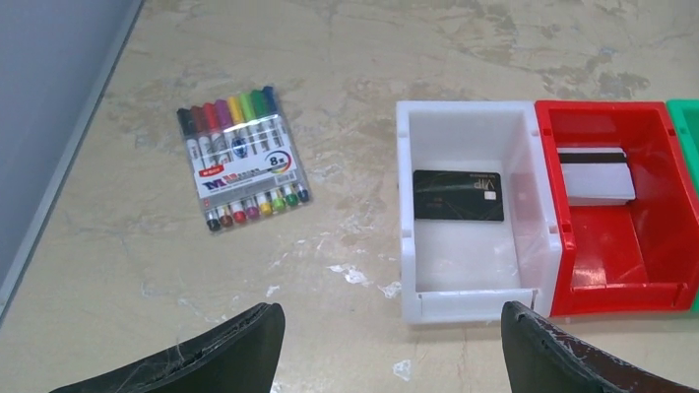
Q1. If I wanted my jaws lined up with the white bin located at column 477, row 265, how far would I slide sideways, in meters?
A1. Right: 0.067 meters.

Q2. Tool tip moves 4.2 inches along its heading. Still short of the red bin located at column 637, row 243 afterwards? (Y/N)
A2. Y.

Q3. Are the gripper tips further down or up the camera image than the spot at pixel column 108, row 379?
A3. Up.

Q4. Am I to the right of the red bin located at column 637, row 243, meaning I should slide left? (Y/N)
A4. N.

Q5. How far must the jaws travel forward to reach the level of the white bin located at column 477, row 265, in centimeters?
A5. 16.4 centimeters.

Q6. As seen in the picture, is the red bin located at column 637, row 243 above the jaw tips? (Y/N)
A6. Y.

